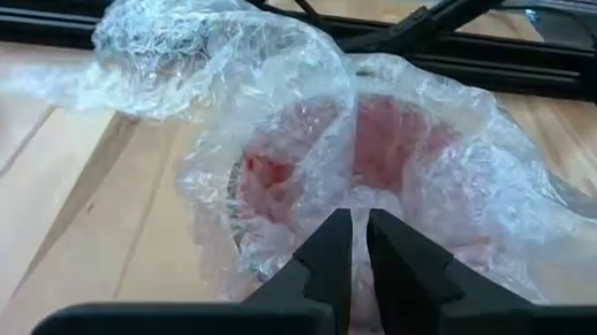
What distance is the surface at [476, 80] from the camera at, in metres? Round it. 0.34 metres
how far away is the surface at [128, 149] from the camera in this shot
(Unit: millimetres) 258 millimetres
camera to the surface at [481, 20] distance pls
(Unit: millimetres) 431 millimetres
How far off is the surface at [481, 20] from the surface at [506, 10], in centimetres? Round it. 6 centimetres
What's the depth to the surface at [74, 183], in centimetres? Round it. 24 centimetres
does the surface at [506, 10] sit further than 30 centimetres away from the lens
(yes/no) yes
